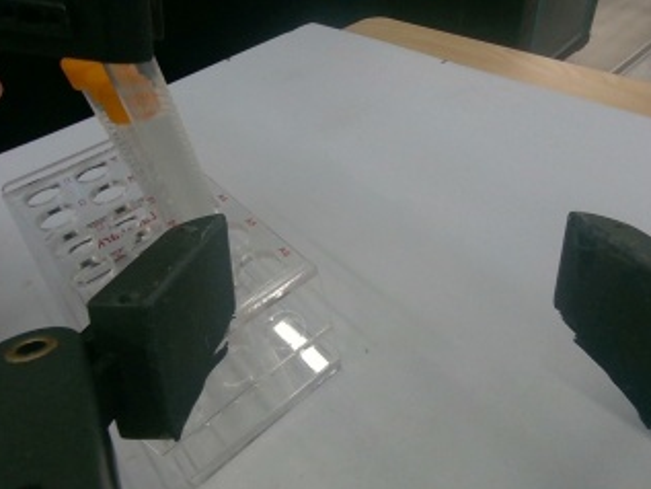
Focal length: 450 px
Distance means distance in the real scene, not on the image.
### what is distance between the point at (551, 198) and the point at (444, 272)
Roughly 3.7 inches.

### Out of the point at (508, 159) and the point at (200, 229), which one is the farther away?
The more distant is the point at (508, 159).

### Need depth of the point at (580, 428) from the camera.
It's 6.9 inches away.

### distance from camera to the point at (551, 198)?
That's 10.7 inches.

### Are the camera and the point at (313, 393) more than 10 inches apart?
No.

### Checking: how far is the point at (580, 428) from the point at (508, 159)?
Somewhere around 7.5 inches.

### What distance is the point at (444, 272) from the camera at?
The depth is 9.6 inches.

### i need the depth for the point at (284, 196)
The point at (284, 196) sits about 12.3 inches away.

